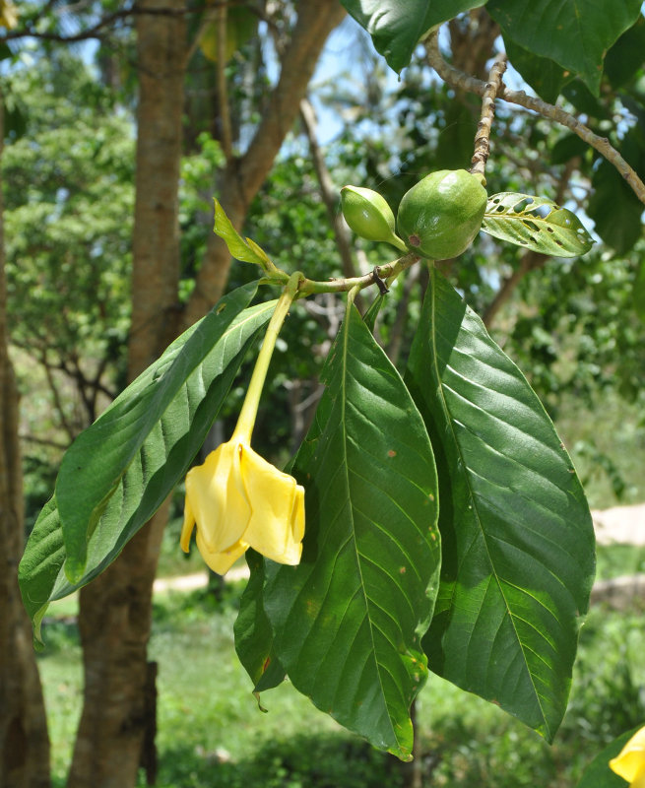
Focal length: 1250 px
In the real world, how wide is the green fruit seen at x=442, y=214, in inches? 1.4 inches.
